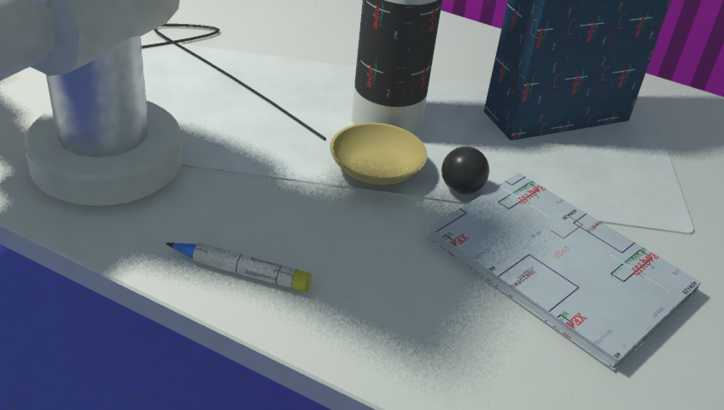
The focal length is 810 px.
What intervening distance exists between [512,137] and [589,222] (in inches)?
5.96

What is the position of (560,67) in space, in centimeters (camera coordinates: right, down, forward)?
(20.0, -13.9, 81.6)

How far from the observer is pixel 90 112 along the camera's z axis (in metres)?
0.682

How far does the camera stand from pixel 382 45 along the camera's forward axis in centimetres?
77.3

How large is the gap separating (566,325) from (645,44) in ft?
1.172

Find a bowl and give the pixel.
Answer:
(378, 153)

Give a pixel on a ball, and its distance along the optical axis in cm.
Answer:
[465,170], 74.5 cm

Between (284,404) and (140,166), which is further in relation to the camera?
(284,404)

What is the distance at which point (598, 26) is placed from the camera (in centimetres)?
80.1

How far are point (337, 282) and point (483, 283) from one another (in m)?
0.124

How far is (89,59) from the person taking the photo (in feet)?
2.091

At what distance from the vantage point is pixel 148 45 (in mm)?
938

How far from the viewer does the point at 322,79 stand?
0.920 metres

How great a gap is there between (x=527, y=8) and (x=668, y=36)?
52.4 centimetres

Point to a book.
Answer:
(565, 267)

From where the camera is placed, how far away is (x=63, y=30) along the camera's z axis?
605 millimetres

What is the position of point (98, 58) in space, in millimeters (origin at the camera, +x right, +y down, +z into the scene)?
(-213, -118, 654)

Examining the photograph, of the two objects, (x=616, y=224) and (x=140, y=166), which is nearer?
(x=140, y=166)

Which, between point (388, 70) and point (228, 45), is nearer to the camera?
point (388, 70)

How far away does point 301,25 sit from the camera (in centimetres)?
102.3
